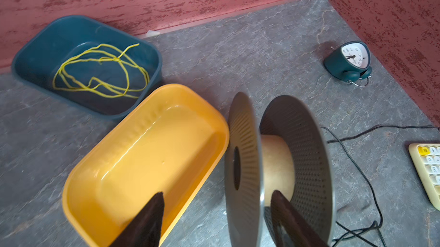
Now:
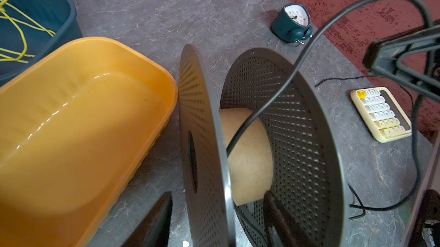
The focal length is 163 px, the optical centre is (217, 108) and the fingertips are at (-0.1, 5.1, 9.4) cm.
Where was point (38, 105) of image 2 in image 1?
[134, 129]
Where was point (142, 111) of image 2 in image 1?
[198, 139]
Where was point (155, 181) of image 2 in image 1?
[203, 199]
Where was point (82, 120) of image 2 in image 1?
[158, 141]
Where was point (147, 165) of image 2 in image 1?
[202, 187]
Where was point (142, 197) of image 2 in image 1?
[193, 210]
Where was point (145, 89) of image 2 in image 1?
[202, 121]
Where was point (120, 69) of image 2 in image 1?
[185, 104]
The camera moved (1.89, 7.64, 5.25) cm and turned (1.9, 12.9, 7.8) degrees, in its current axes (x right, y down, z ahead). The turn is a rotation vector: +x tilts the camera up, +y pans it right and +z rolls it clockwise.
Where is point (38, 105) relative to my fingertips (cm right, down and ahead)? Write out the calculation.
Same point in image 1: (134, 129)
Lens distortion: small
With the camera's turn undone = (134, 129) rotated by (-1.9, -12.9, -7.8) degrees = (85, 154)
Disparity in y = 154 - 105 = 49 px
Pixels from centre = 154 - 108 = 46 px
Depth = (focal length * move down - pixels from centre * move ahead) / disparity = (163 * 7.64 - 46 * 5.25) / 49 = (1245.32 - 241.5) / 49 = 1003.82 / 49 = 20.5 cm
Right of the camera = (x - centre x) * depth / focal length = (38 - 217) * 20.5 / 163 = -22.5 cm
Down from the camera = (y - centre y) * depth / focal length = (105 - 108) * 20.5 / 163 = -0.4 cm
From the fingertips = (right, down, depth) - fingertips = (-22.5, -0.4, 20.5) - (-0.1, 5.1, 9.4) = (-22.4, -5.5, 11.1) cm
Between the fingers? no
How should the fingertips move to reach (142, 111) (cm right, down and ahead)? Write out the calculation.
Same point in image 1: (198, 139)
Lens distortion: small
With the camera's turn undone = (198, 139) rotated by (-1.9, -12.9, -7.8) degrees = (164, 151)
Disparity in y = 151 - 111 = 40 px
Pixels from centre = 151 - 108 = 43 px
Depth = (focal length * move down - pixels from centre * move ahead) / disparity = (163 * 7.64 - 43 * 5.25) / 40 = (1245.32 - 225.75) / 40 = 1019.57 / 40 = 25.5 cm
Right of the camera = (x - centre x) * depth / focal length = (142 - 217) * 25.5 / 163 = -11.7 cm
Down from the camera = (y - centre y) * depth / focal length = (111 - 108) * 25.5 / 163 = 0.5 cm
From the fingertips = (right, down, depth) - fingertips = (-11.7, 0.5, 25.5) - (-0.1, 5.1, 9.4) = (-11.6, -4.6, 16.1) cm
Between the fingers? no
